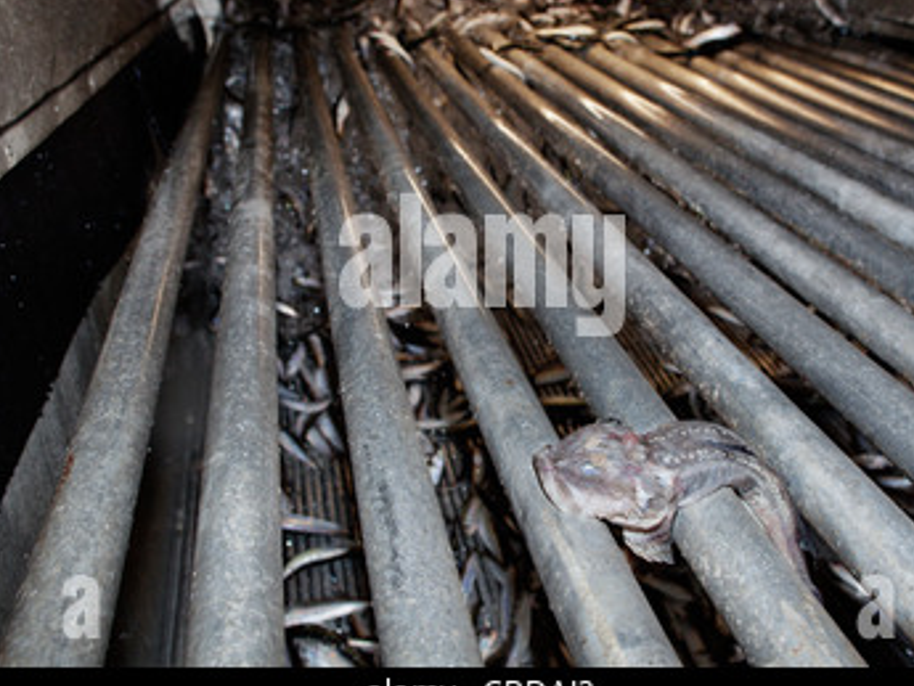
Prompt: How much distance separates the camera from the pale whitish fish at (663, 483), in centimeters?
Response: Estimated at 94.8cm.

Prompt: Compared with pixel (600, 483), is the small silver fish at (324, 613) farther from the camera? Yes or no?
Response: Yes.

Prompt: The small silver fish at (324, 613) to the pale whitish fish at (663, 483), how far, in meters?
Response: I get 0.540m.

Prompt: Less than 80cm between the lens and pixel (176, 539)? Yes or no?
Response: No.

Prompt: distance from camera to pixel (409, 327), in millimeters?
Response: 1678mm.

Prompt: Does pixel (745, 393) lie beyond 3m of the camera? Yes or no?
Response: No.

